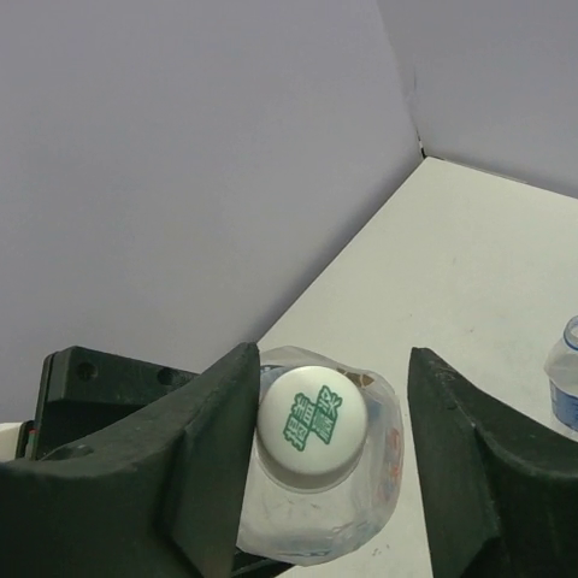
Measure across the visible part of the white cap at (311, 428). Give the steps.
Real size ≈ 3.2 cm
Endpoints: (311, 366), (311, 491)
Size in the image = 491 - 366 = 125 px
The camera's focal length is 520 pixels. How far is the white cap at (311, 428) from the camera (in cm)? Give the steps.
Distance from the camera = focal length · real size / size in the image = 520 · 3.2 / 125 = 13.3 cm
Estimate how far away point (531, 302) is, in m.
0.733
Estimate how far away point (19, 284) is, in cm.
57.7
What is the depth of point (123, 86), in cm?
57.9
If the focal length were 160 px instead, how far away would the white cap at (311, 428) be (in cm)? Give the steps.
Distance from the camera = focal length · real size / size in the image = 160 · 3.2 / 125 = 4.1 cm
